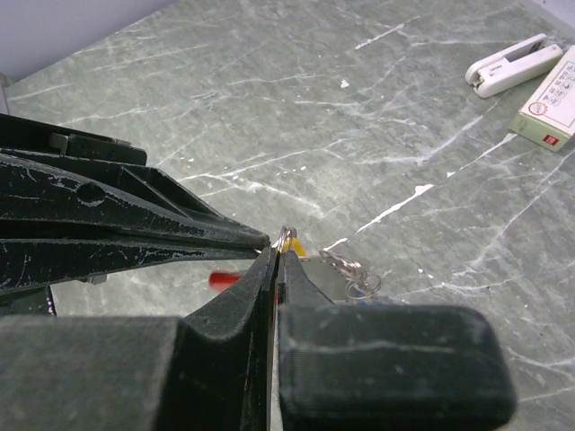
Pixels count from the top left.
distance from the surface at (117,89) to the surface at (160,147): 14 centimetres
estimated depth of the surface at (355,409): 3 centimetres
the surface at (447,83)–the surface at (371,39) distance: 13 centimetres
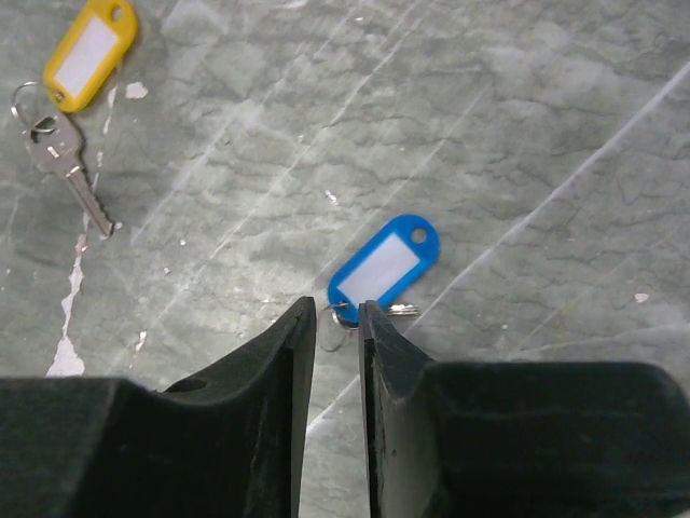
distance from the surface at (115,185) to the surface at (113,275): 4 centimetres
estimated depth of the surface at (507,90): 14 centimetres
the surface at (220,354)–the surface at (511,70) distance: 15 centimetres
